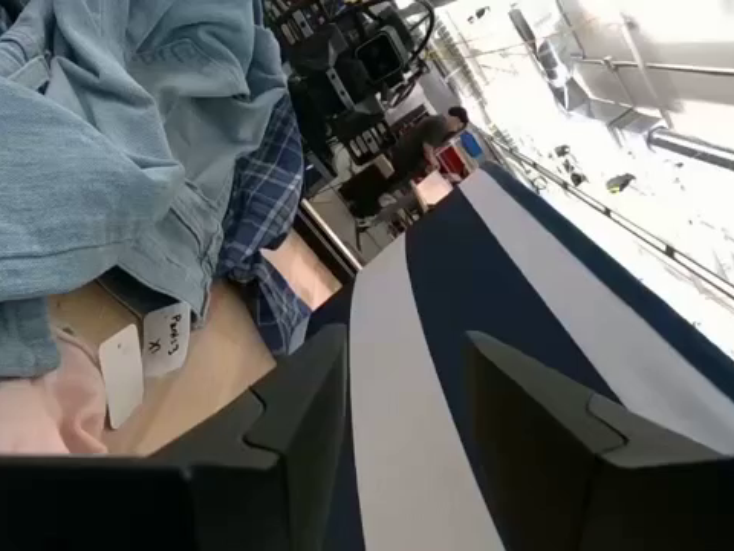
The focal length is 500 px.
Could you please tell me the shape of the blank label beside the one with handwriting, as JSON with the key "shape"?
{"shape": "rectangular"}
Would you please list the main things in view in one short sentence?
There are light blue denim clothes, a plaid cloth, pink fabric, paper tags, striped fabric, dark gripper fingers and a person in the background.
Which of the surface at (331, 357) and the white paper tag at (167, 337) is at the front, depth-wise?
Pretty sure it's the surface at (331, 357).
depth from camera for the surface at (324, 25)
The surface at (324, 25) sits about 522 mm away.
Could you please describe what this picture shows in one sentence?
A gripper is held close to navy and white striped fabric, with a pile of clothes on a wooden surface to the left and a person in a busy, brightly lit room behind.
